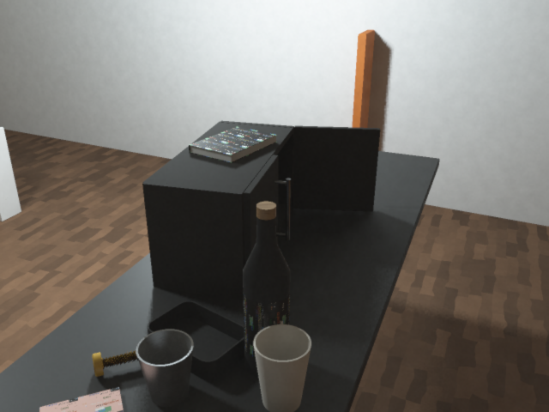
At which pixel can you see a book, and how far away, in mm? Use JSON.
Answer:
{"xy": [232, 144], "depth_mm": 1218}

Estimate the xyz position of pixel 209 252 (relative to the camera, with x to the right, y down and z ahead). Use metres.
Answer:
(-0.130, 0.094, 1.080)

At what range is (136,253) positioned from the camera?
2.645m

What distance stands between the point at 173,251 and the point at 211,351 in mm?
238

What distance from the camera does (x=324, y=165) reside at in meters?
1.447

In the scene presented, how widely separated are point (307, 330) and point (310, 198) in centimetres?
54.0

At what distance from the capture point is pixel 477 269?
2.517m

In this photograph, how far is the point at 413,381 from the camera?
6.074 ft

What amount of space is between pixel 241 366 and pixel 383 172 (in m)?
1.018

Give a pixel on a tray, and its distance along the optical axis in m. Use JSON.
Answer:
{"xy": [205, 337], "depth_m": 0.993}

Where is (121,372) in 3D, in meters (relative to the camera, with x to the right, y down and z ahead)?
(-0.259, 0.282, 0.913)

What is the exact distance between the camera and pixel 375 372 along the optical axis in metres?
1.889

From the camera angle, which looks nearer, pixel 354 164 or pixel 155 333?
pixel 155 333

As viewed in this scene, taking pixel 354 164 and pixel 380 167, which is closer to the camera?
pixel 354 164

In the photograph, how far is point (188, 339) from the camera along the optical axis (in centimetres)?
85.6

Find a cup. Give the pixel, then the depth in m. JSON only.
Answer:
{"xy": [168, 377], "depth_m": 0.808}

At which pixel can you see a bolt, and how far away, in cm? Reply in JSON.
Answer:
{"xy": [111, 361], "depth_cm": 90.4}

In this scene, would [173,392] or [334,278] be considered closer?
[173,392]

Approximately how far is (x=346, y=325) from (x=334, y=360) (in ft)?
0.335

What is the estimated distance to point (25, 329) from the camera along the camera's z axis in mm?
2105

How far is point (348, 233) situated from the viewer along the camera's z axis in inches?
54.35
